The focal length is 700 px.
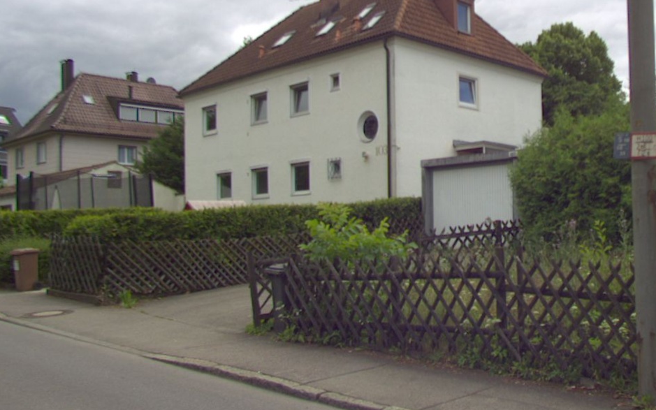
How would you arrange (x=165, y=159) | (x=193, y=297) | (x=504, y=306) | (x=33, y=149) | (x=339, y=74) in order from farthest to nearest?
(x=33, y=149) > (x=165, y=159) > (x=339, y=74) > (x=193, y=297) > (x=504, y=306)

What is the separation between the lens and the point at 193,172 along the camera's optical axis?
31669mm

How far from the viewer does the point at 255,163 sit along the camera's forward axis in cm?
2799

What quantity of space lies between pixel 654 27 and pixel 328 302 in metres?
4.82

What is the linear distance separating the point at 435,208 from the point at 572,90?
30269 mm

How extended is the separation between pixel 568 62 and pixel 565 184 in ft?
133

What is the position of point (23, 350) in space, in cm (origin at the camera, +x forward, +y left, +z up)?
(959, 377, -178)

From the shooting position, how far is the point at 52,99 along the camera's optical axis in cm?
4942

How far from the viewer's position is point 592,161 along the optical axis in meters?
9.72

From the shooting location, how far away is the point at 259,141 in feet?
91.2

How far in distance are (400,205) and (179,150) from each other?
20.1 m

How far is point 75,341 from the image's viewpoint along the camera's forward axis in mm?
10103

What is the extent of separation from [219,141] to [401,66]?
10368mm

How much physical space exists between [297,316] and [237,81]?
21.1 meters

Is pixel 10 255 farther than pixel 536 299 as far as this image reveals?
Yes

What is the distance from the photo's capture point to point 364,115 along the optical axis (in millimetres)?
23259

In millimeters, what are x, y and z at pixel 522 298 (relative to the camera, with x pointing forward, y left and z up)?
(6187, -1778, -833)

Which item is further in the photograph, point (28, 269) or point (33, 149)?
point (33, 149)

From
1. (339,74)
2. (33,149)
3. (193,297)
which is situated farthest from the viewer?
(33,149)

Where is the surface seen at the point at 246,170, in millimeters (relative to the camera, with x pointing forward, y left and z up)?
(28462, 3086, 1331)

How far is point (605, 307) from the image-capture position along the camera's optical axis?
18.1 ft

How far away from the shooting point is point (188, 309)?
12.4 metres

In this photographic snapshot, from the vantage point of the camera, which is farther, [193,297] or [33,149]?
[33,149]
